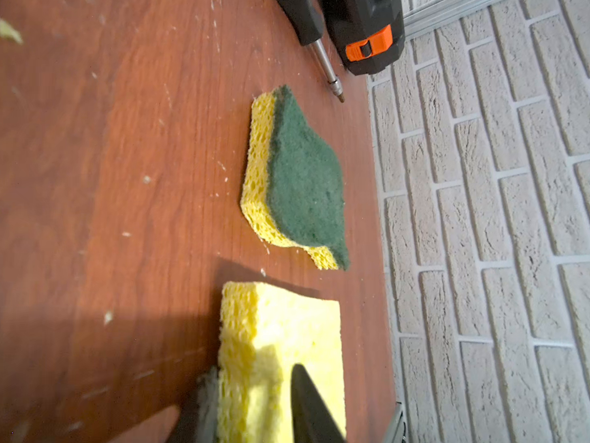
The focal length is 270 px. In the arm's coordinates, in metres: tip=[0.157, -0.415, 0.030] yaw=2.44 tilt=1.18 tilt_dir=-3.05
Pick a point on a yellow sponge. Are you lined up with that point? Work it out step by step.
Yellow sponge: at (285, 327)
Going straight down, the gripper lands at: (256, 374)
Gap right in the picture ~ 0.006 m
Gap up in the picture ~ 0.014 m
Picture right, in the arm's axes = (cos(yaw), sin(yaw)) = (cos(2.44), sin(2.44)) = (-0.764, 0.645)
Picture up, in the arm's axes = (-sin(yaw), cos(yaw)) = (-0.645, -0.764)
Move = gap right * picture right + gap up * picture up = 0.006 * (-0.764, 0.645) + 0.014 * (-0.645, -0.764) = (-0.014, -0.007) m
Goal = tip + move = (0.157, -0.415) + (-0.014, -0.007) = (0.143, -0.422) m
Distance to move = sqrt((-0.014)**2 + (-0.007)**2) = 0.016 m
Lined up (within 0.02 m)? 0.016 < 0.02, so yes
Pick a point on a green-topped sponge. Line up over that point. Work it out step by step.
Green-topped sponge: at (303, 180)
Going straight down, the gripper lands at: (256, 374)
Gap right in the picture ~ 0.039 m
Gap up in the picture ~ 0.080 m
Picture right, in the arm's axes = (cos(yaw), sin(yaw)) = (cos(2.44), sin(2.44)) = (-0.764, 0.645)
Picture up, in the arm's axes = (-sin(yaw), cos(yaw)) = (-0.645, -0.764)
Move = gap right * picture right + gap up * picture up = 0.039 * (-0.764, 0.645) + 0.080 * (-0.645, -0.764) = (-0.081, -0.036) m
Goal = tip + move = (0.157, -0.415) + (-0.081, -0.036) = (0.076, -0.451) m
Distance to move = sqrt((-0.081)**2 + (-0.036)**2) = 0.089 m
Lined up before the move (within 0.02 m)? 0.089 >= 0.02, so no
